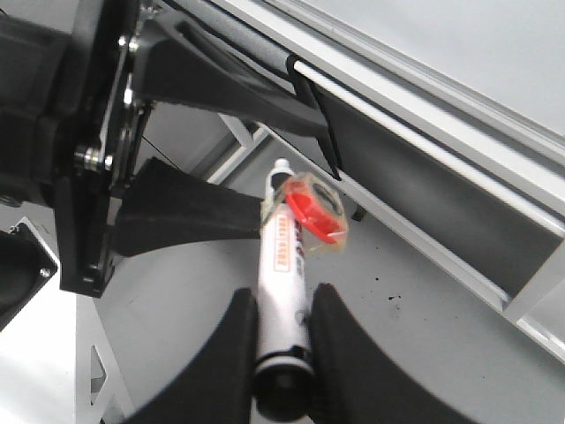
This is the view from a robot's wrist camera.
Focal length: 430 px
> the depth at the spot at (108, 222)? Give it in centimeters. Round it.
17 cm
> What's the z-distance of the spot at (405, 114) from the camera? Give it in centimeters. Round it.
34 cm
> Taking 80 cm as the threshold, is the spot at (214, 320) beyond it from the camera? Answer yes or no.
yes
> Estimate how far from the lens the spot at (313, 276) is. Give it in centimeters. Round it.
110 cm
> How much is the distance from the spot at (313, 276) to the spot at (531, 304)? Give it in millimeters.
661 mm
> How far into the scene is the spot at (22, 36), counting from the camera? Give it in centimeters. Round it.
14 cm
